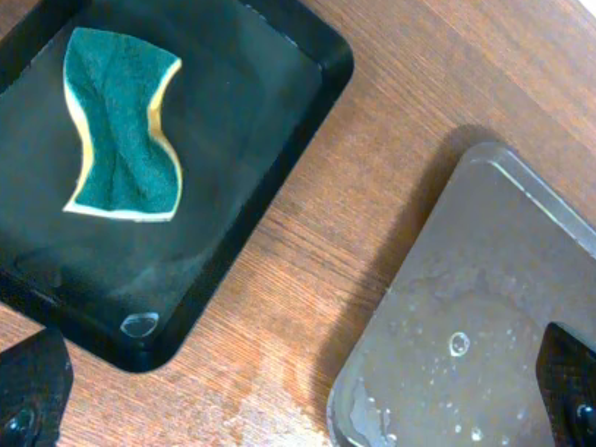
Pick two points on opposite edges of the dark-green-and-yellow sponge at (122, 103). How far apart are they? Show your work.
Physical span ~ 11.7 cm
Endpoints: (122, 35), (122, 219)
Span in pixels = 219 - 35 = 184 px
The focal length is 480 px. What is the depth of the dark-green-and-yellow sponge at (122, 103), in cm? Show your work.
Distance from the camera = focal length * physical span / span in pixels = 480 * 11.7 / 184 = 30.5 cm
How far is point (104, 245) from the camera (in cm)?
31.5
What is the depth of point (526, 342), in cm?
44.4
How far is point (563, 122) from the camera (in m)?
0.496
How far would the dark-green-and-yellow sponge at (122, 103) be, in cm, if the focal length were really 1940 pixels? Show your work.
Distance from the camera = focal length * physical span / span in pixels = 1940 * 11.7 / 184 = 123.4 cm
